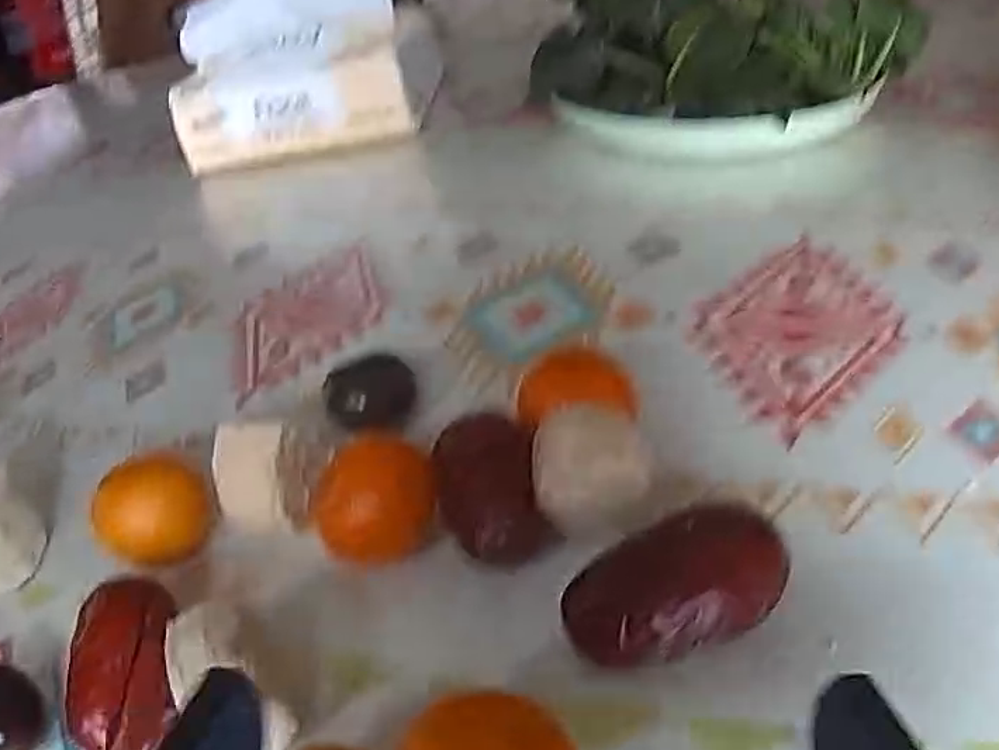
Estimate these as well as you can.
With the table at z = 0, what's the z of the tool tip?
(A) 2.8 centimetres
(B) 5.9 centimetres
(B)
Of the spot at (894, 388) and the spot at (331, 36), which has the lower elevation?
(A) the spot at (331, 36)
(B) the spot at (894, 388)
(B)
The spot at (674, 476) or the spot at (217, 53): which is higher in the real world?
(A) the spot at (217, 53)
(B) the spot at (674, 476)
(A)
